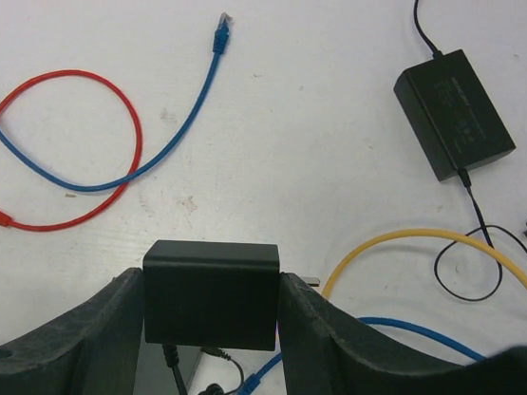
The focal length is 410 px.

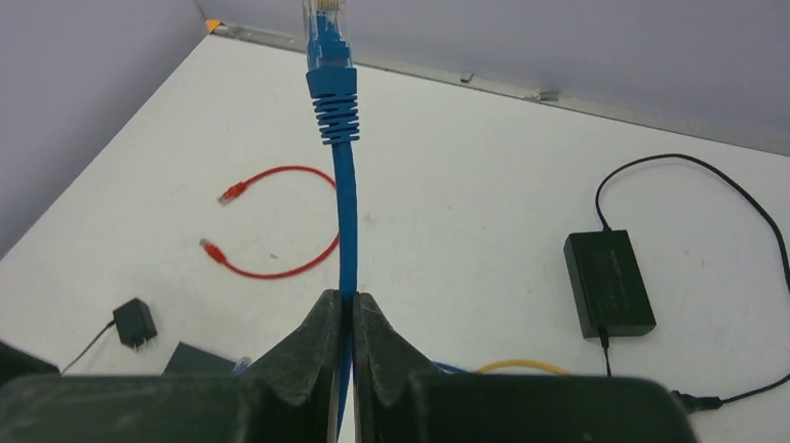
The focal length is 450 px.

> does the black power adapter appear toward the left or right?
right
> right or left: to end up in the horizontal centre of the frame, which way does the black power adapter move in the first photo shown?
left
